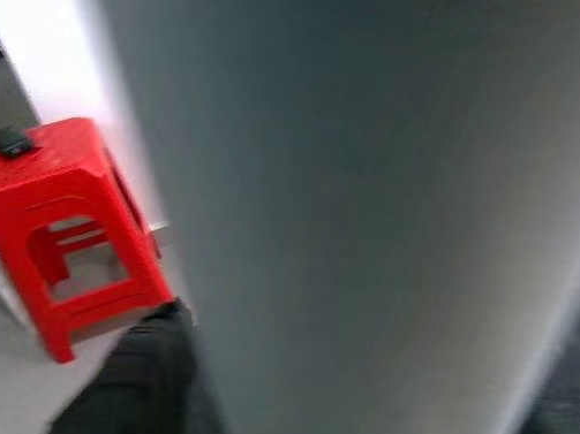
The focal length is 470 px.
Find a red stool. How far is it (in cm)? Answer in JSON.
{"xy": [63, 181], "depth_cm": 81.4}
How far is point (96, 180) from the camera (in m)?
0.832
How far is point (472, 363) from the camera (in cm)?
5.2
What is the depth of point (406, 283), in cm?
4.5
